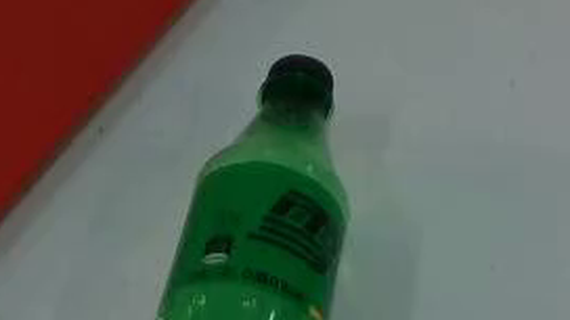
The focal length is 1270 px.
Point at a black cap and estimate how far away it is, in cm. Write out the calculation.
Position in the image: (298, 80)
Endpoints: (266, 75), (331, 90)
Size in the image = √((331 - 266)² + (90 - 75)²) = 67 px
True size ≈ 2.8 cm
Distance = focal length · true size / size in the image = 1270 · 2.8 / 67 = 53.1 cm
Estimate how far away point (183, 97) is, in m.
0.590
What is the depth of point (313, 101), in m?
0.530
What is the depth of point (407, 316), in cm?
50.0
